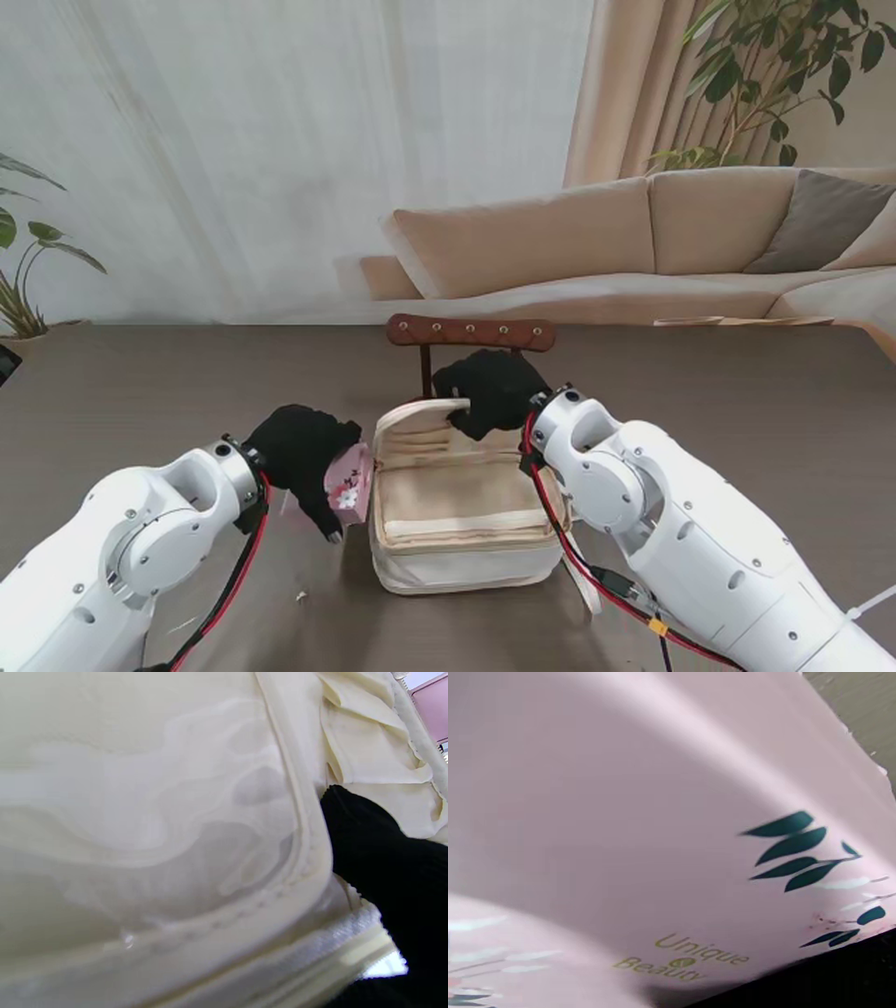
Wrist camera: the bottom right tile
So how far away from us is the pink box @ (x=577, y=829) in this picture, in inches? 2.4 in
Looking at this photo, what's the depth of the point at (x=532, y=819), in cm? 5.9 cm
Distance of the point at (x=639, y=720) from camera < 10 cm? yes
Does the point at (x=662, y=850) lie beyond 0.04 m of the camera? yes
